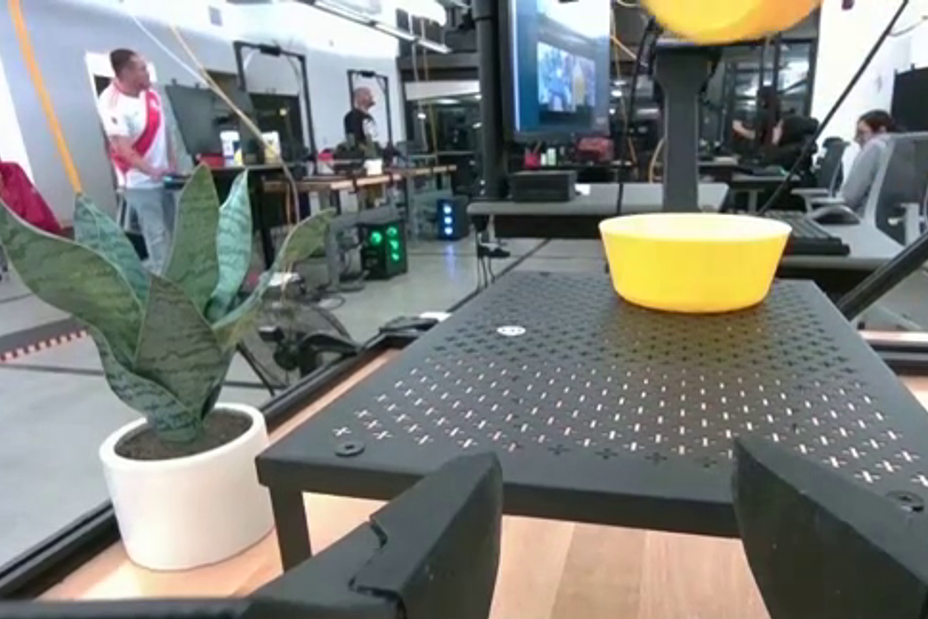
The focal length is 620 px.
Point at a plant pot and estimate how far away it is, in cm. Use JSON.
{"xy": [192, 504], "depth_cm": 37.2}
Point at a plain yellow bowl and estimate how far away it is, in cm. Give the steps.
Position in the image: (691, 259)
Endpoints: (610, 263), (777, 263)
Span in the image = 777 − 610 = 167 px
Actual span ≈ 10.4 cm
Depth = focal length × actual span / span in the image = 620 × 10.4 / 167 = 38.6 cm
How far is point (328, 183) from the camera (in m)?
3.590
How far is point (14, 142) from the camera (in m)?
3.174
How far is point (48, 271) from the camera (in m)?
0.310
